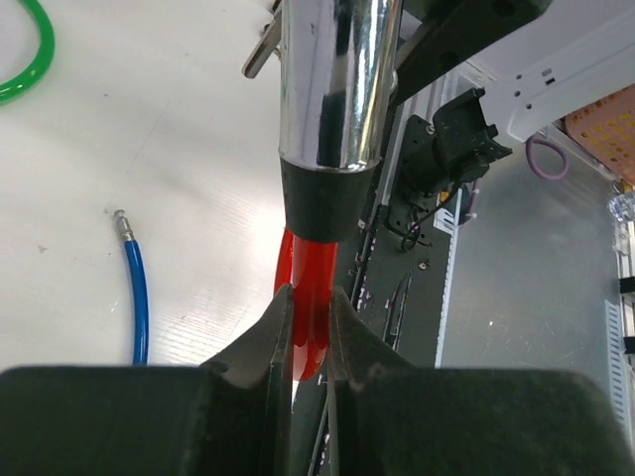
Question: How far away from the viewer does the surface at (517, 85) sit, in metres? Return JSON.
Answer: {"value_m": 0.39}

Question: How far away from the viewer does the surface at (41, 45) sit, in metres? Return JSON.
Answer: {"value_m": 0.38}

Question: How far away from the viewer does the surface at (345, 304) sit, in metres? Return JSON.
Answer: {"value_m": 0.12}

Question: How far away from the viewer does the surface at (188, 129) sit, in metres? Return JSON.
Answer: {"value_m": 0.43}

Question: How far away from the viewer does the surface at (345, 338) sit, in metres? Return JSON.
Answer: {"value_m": 0.09}

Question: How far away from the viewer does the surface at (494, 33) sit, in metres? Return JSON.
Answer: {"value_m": 0.13}

